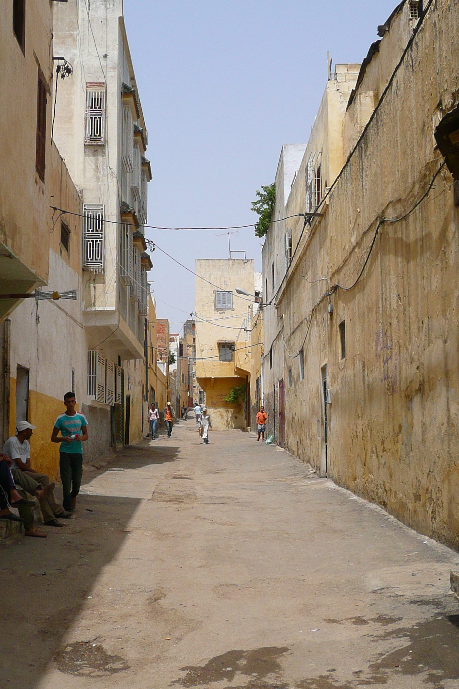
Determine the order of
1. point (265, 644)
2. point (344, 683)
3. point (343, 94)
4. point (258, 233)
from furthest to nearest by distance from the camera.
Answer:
point (258, 233) → point (343, 94) → point (265, 644) → point (344, 683)

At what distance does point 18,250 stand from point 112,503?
17.3ft

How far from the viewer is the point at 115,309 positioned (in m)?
19.1

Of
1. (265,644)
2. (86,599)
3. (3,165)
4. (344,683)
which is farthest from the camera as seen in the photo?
(3,165)

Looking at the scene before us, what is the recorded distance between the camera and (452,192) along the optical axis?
7.54 meters

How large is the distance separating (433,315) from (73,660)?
5033 mm

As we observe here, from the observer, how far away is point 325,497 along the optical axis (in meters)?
13.2

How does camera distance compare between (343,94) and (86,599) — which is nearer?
(86,599)

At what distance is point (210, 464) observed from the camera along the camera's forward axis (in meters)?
22.1

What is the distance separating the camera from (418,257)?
888 centimetres

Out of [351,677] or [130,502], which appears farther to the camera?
[130,502]

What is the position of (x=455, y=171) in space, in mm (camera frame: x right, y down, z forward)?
(1539, -1180, 5361)

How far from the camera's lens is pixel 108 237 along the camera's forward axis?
1891 centimetres

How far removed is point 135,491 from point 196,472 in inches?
186

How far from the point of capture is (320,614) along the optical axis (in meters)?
6.27

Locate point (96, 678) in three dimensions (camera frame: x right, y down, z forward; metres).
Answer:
(-0.87, 2.17, 5.02)

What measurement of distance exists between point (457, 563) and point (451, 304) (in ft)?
8.03

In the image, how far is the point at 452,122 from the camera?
4526 millimetres

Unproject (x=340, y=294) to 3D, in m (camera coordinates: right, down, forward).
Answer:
(2.09, -0.94, 14.75)

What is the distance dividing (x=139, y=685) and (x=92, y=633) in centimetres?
118

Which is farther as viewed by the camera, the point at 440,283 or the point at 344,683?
the point at 440,283

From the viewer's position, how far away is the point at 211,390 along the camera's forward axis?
55.2 metres

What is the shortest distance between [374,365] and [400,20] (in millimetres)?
5806
